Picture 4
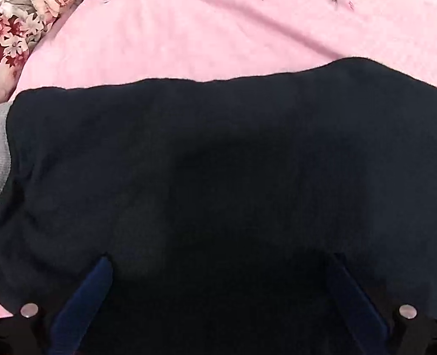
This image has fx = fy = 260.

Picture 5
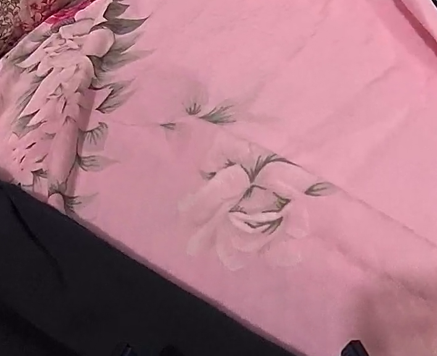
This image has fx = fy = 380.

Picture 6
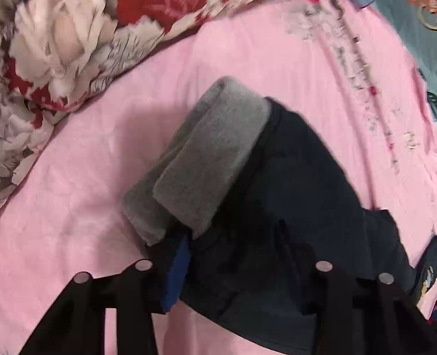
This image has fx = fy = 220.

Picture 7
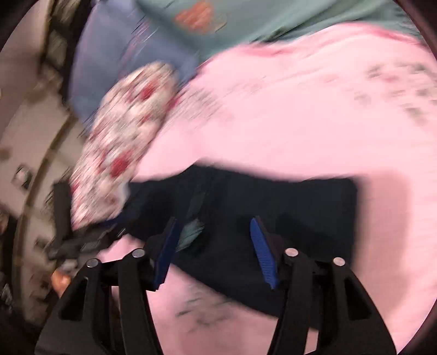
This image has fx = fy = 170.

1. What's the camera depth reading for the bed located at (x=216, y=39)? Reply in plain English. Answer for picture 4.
Close to 18.4 cm.
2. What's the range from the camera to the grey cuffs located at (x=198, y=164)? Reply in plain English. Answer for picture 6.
Depth: 12.4 cm.
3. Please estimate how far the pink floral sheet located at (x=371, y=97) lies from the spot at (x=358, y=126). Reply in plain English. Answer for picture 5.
Somewhere around 2.7 cm.
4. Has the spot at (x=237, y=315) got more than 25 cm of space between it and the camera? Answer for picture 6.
no
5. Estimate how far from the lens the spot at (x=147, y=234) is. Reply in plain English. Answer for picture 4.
Its depth is about 10.6 cm.
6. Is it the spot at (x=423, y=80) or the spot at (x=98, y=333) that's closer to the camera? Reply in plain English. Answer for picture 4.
The spot at (x=98, y=333) is closer to the camera.
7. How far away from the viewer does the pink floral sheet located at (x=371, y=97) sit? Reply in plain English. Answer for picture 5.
19.9 cm from the camera.
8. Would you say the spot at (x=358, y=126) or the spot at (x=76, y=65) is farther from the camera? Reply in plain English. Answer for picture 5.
Farther: the spot at (x=76, y=65)
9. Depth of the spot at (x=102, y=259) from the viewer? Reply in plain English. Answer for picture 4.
Close to 9.5 cm.
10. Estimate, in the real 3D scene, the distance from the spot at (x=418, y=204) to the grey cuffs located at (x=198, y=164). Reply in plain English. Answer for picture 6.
Best guess: 41.7 cm.
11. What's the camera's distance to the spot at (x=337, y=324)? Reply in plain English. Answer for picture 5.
Looks like 12.6 cm.
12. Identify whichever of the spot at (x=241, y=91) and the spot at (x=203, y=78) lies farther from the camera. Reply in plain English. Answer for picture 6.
The more distant is the spot at (x=203, y=78).
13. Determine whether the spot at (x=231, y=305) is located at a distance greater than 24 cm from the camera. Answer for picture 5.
no
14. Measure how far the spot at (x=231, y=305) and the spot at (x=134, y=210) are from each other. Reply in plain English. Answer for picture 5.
I'd say 6.7 cm.
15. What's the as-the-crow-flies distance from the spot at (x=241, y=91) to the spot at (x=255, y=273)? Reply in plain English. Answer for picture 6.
Estimated: 12.1 cm.
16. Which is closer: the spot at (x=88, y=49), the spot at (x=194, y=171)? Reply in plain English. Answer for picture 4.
That's the spot at (x=194, y=171).
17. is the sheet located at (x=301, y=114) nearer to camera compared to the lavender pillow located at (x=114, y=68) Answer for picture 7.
yes
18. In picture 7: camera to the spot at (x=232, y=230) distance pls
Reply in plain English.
Somewhere near 19.8 cm.
